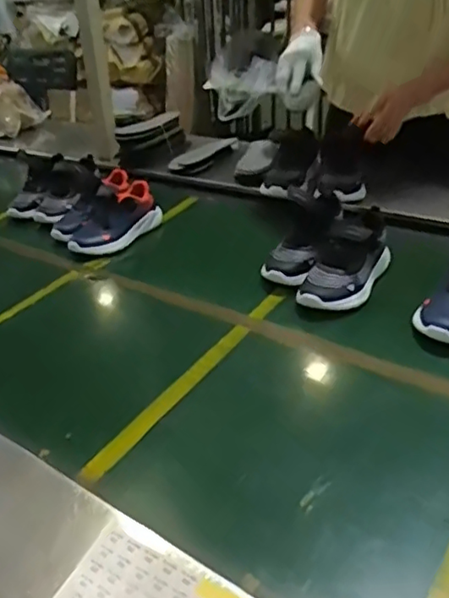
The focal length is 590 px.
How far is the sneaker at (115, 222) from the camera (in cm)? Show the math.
Opposite edges: (71, 251), (152, 195)
Real size across the line of sight ≈ 18.6 cm
Size in the image = sqrt((152 - 71)^2 + (251 - 195)^2) = 98 px
Depth = focal length * real size / size in the image = 590 * 18.6 / 98 = 112.0 cm
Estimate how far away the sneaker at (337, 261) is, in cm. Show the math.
Opposite edges: (375, 212), (328, 311)
Real size across the line of sight ≈ 16.1 cm
Size in the image = sqrt((375 - 328)^2 + (311 - 212)^2) = 110 px
Depth = focal length * real size / size in the image = 590 * 16.1 / 110 = 86.4 cm
